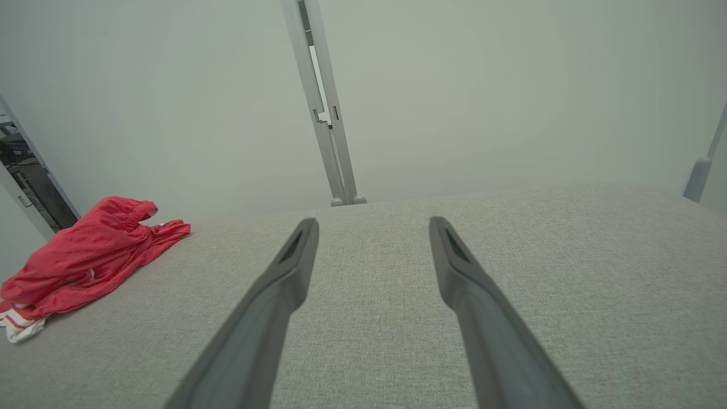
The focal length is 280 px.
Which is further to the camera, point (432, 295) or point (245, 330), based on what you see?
point (432, 295)

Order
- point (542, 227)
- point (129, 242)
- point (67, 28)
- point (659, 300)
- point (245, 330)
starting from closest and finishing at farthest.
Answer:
point (245, 330)
point (659, 300)
point (542, 227)
point (129, 242)
point (67, 28)

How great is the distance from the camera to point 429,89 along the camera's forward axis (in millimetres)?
672

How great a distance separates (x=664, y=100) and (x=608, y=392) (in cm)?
78.5

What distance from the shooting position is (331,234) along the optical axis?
41.2 cm

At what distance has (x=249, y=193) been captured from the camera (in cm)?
86.8

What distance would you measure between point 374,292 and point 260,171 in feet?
2.122

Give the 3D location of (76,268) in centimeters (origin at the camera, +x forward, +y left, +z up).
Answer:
(36.4, 38.8, -8.9)

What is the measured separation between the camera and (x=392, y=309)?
0.271m

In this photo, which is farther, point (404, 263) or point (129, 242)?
point (129, 242)

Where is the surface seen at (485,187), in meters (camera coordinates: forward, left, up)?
(0.767, -0.335, 0.042)

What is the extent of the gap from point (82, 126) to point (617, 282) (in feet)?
4.187

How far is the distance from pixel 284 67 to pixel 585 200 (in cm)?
67.6

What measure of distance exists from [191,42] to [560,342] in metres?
0.909

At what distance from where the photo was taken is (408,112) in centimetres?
70.3

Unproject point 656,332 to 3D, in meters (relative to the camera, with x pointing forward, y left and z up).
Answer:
(0.208, -0.229, -0.101)

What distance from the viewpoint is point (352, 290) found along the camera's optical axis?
0.993ft

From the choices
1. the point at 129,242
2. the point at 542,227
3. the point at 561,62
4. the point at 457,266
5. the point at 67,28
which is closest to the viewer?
the point at 457,266

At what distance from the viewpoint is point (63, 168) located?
2.963ft

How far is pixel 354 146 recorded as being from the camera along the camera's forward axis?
30.08 inches

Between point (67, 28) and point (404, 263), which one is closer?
point (404, 263)

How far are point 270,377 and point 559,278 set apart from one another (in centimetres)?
29.9

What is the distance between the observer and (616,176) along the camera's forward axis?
2.340 ft
